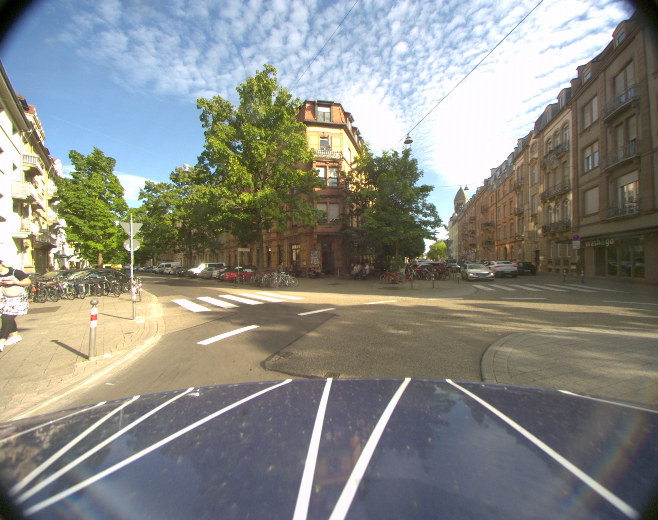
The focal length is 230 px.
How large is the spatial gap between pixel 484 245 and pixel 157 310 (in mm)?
55466

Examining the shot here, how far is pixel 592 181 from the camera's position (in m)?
18.2

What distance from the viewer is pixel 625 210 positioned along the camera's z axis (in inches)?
610

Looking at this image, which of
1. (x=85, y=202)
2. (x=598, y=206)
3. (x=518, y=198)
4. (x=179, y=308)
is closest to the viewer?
(x=179, y=308)

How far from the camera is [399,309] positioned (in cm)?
794

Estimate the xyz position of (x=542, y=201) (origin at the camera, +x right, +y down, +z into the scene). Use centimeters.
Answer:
(2304, -665, 2511)

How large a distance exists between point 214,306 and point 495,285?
16.7 metres

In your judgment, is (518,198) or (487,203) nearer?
(518,198)

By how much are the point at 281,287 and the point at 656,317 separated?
15.2m

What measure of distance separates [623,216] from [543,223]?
37.7 ft

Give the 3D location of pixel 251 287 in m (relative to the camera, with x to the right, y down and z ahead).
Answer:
(-5.94, 1.84, 17.46)

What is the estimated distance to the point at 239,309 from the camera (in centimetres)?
872

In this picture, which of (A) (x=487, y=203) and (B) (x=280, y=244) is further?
(A) (x=487, y=203)

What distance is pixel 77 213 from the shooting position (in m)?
20.6

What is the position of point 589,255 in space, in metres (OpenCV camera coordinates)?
(20.80, -0.54, 18.55)

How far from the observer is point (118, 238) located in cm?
2209

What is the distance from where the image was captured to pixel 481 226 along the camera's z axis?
51.8 m

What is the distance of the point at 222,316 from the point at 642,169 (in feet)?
80.0

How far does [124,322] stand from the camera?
6.93 metres

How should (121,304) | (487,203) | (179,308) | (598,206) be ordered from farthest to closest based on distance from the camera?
(487,203)
(598,206)
(121,304)
(179,308)

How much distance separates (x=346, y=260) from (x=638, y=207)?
2035 cm

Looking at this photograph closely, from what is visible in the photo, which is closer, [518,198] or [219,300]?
[219,300]

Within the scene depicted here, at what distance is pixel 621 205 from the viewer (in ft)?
52.7
